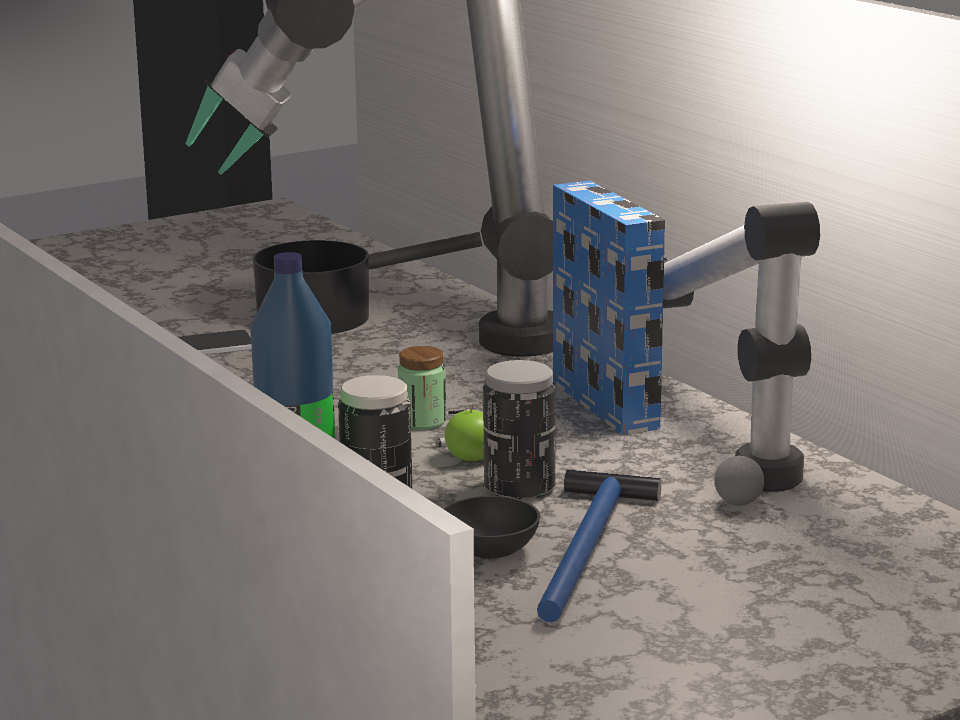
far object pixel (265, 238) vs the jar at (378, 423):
Pixel (265, 238)
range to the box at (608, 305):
8.0 feet
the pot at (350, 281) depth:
9.3 feet
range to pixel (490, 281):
10.9 feet
